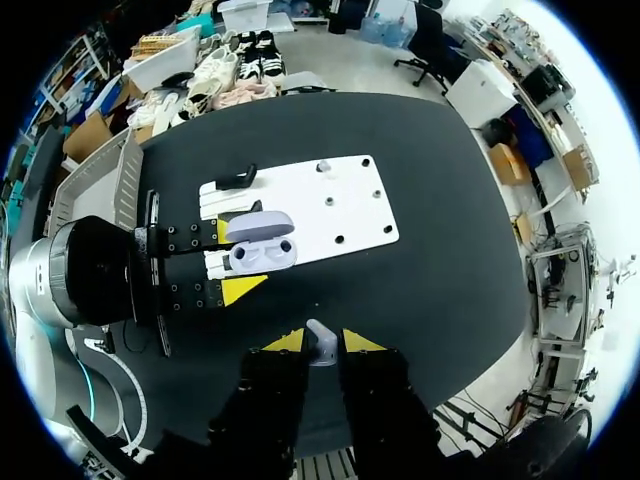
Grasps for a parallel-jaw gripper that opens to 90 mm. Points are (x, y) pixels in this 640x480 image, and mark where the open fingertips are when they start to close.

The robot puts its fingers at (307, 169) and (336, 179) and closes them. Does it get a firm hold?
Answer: Yes

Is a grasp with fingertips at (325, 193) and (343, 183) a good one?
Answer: No

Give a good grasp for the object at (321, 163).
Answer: [[313, 159], [331, 186]]

